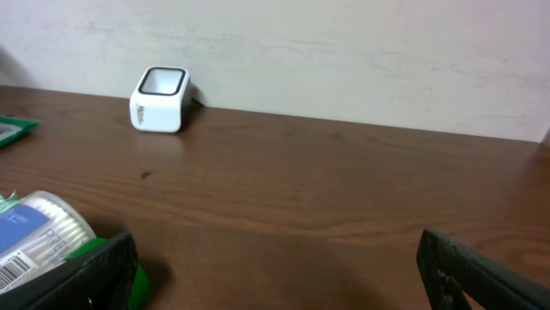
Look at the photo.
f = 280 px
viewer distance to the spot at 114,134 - 48.5cm
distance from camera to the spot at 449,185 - 43.4cm
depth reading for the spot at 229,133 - 52.0cm
